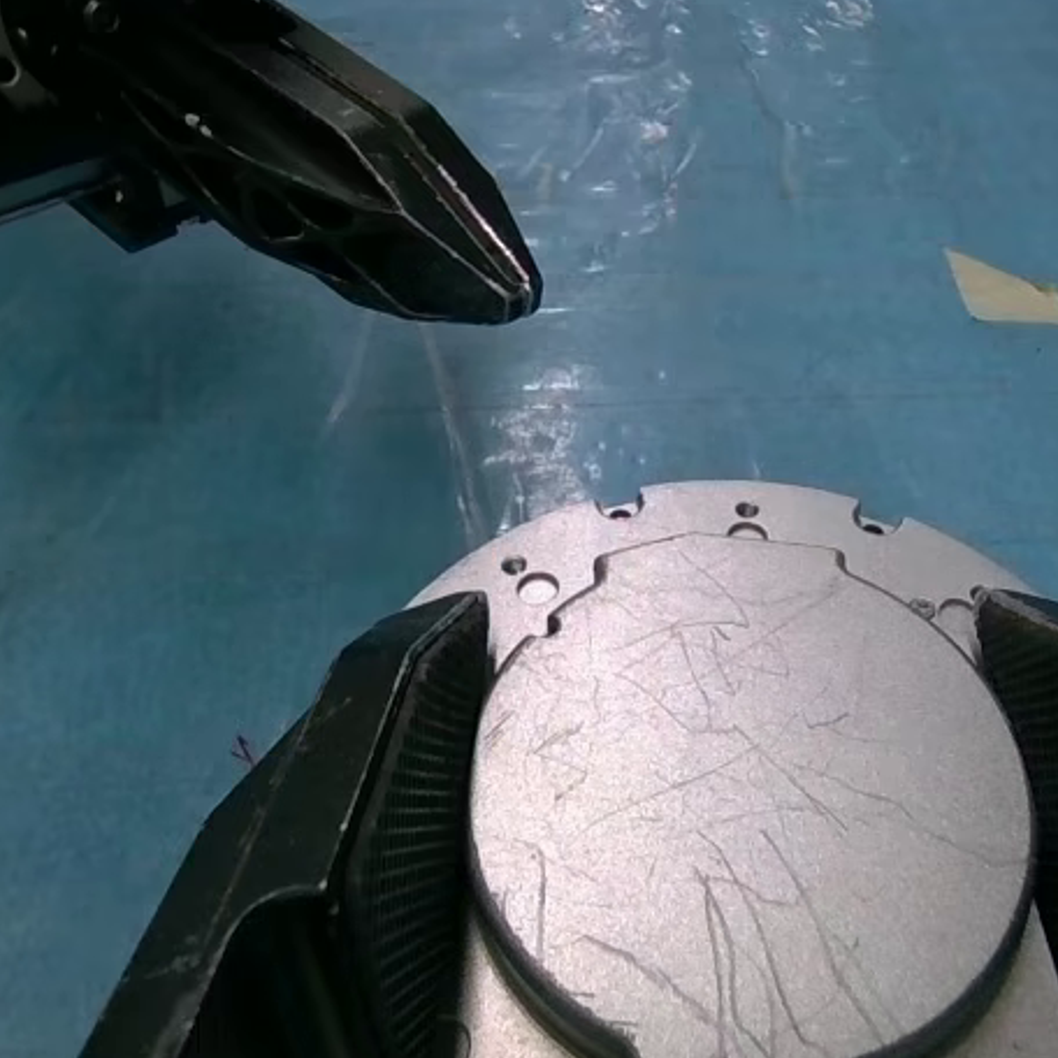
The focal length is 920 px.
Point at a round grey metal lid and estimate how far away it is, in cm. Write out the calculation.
Pixel: (750, 813)
Endpoints: (471, 808), (1020, 767)
Size in the image = √((1020 - 471)² + (808 - 767)²) = 551 px
Real size ≈ 4.8 cm
Depth = focal length · real size / size in the image = 920 · 4.8 / 551 = 8.0 cm
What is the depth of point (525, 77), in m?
0.289
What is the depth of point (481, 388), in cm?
19.7
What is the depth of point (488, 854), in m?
0.076
